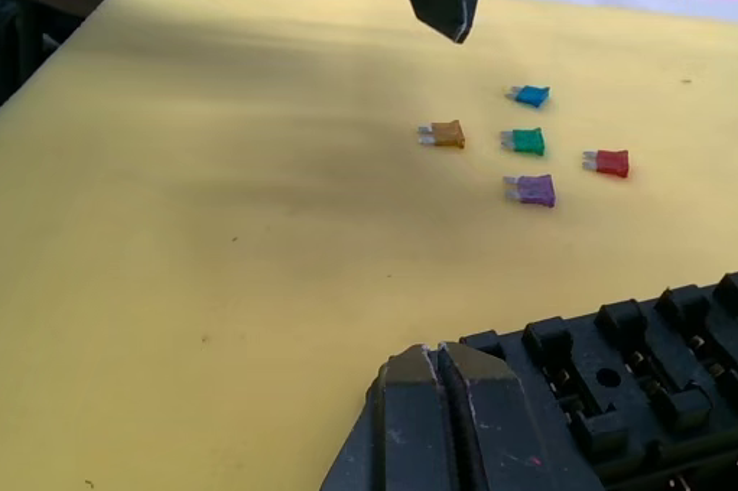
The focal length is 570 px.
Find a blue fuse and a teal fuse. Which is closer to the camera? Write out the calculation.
Blue fuse: pixel (532, 96), depth: about 27.9 cm
Teal fuse: pixel (522, 139), depth: about 24.6 cm
Compare the depths: 24.6 < 27.9
Closer: teal fuse
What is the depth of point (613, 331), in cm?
12.6
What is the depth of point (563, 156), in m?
0.245
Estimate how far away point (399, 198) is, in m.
0.212
